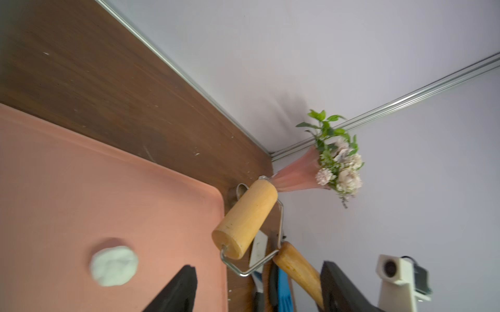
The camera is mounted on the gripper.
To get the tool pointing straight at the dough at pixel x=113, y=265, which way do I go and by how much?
left 164 mm, then down 110 mm
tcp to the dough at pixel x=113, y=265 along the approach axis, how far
73 mm
